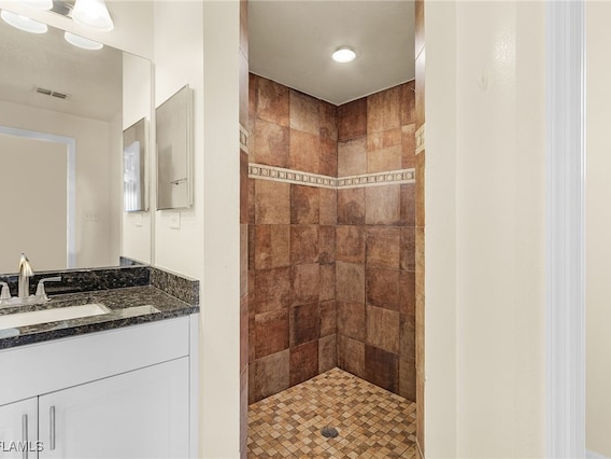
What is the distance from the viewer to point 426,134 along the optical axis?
122 centimetres

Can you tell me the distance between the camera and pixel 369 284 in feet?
8.85

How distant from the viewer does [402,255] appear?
2464mm

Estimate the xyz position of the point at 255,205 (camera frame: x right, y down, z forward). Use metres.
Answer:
(-0.36, -0.18, 2.42)

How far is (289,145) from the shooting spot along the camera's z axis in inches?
103

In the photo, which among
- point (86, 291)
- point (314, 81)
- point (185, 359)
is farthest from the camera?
point (314, 81)

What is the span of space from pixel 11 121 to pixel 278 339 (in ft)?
6.67

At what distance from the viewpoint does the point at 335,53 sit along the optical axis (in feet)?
6.79

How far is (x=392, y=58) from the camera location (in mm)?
2122

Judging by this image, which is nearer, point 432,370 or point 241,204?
point 432,370

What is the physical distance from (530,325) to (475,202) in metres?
0.39

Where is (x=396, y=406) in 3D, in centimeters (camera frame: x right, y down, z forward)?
(65, 126, 233)

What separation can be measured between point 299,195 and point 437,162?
1.59m

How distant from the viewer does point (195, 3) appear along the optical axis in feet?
4.72

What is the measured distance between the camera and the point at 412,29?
1.81 metres

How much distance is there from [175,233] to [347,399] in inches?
69.8

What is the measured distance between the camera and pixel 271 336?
252cm

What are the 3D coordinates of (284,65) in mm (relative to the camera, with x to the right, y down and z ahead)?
(-141, -1121, 2248)

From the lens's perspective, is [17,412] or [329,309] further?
[329,309]

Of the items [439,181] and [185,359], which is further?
[185,359]

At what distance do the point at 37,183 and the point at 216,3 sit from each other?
45.2 inches

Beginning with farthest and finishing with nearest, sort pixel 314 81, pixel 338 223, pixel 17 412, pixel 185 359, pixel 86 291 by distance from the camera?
pixel 338 223
pixel 314 81
pixel 86 291
pixel 185 359
pixel 17 412

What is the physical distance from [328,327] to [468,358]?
1922 millimetres
